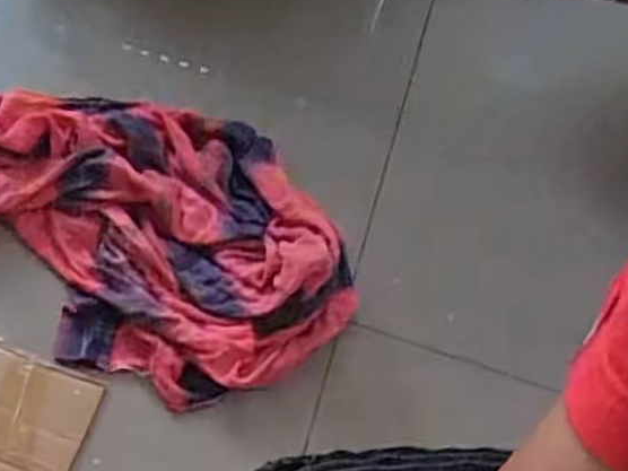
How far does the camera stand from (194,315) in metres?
0.761

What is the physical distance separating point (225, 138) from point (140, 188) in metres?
0.111

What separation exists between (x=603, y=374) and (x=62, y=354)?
567 mm

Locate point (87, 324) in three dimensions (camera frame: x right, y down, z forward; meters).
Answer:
(-0.209, 0.083, 0.750)

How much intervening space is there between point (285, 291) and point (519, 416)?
0.223 meters

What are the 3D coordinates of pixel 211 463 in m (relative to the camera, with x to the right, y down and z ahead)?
(-0.087, 0.191, 0.701)

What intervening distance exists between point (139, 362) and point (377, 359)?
21.6cm

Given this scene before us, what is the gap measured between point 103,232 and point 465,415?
1.198 ft

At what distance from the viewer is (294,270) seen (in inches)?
30.11

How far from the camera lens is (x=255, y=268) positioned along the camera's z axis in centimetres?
78.7

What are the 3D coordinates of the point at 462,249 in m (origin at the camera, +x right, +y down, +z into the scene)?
(0.187, 0.018, 1.195)

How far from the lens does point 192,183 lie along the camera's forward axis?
33.31 inches

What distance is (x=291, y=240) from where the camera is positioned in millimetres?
796

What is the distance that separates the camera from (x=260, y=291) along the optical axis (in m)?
0.778

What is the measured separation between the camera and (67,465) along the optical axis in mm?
687

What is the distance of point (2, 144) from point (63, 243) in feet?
0.400

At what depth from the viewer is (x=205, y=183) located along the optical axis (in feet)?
2.814

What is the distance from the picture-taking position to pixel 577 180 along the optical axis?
1.171m
